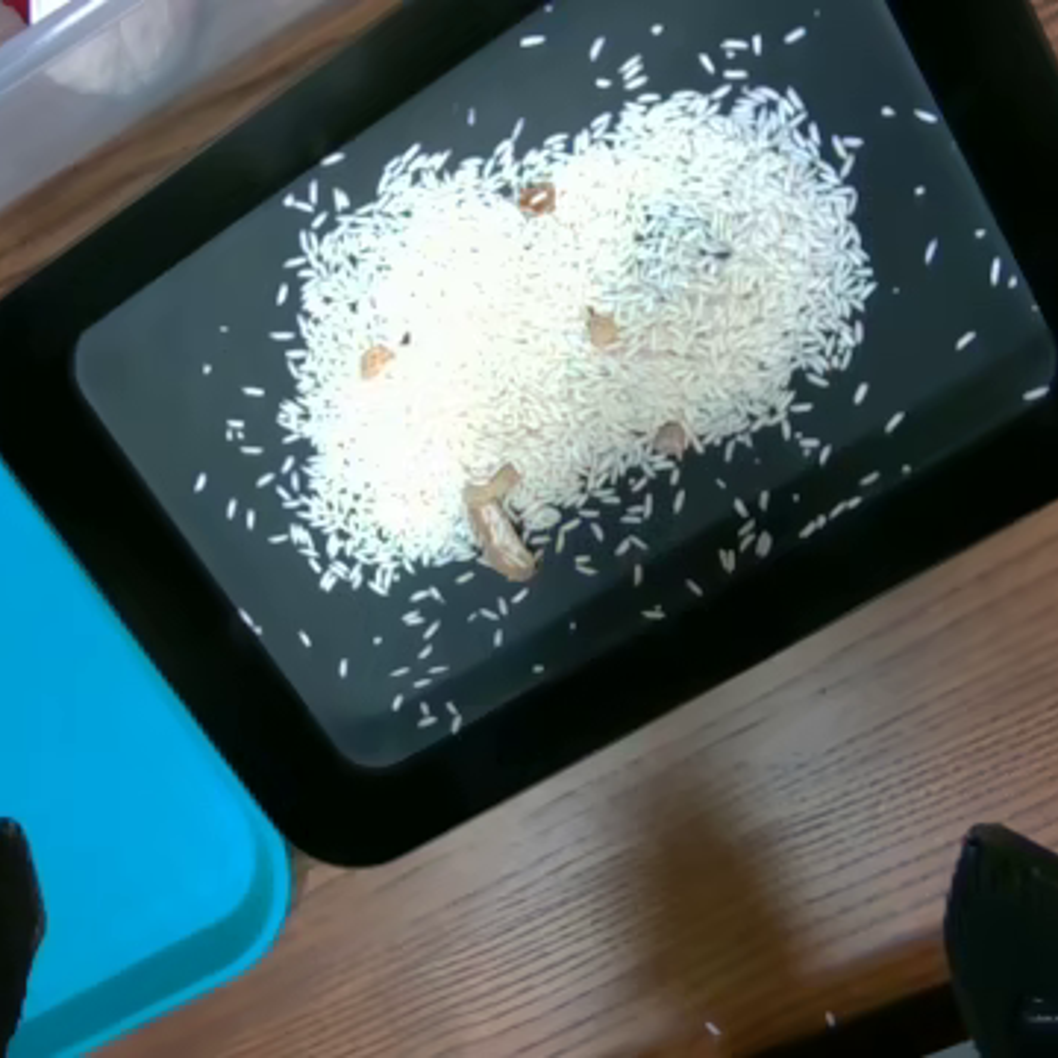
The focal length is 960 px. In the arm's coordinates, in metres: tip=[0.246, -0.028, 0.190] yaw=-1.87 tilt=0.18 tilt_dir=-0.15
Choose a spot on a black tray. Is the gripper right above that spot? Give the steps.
Black tray: at (95, 398)
Spot straight below the gripper: (509, 478)
Gap right in the picture ≈ -0.127 m
Gap up in the picture ≈ 0.022 m
Picture right, in the arm's axes = (cos(yaw), sin(yaw)) = (cos(-1.87), sin(-1.87)) = (-0.295, -0.956)
Picture up, in the arm's axes = (-sin(yaw), cos(yaw)) = (0.956, -0.295)
Move = gap right × picture right + gap up × picture up = -0.127 × (-0.295, -0.956) + 0.022 × (0.956, -0.295) = (0.058, 0.115) m
New position = tip + move = (0.246, -0.028) + (0.058, 0.115) = (0.304, 0.087) m
Distance to move = √(0.058² + 0.115²) = 0.129 m
Lined up (within 0.02 m)? 0.129 ≥ 0.02, so no
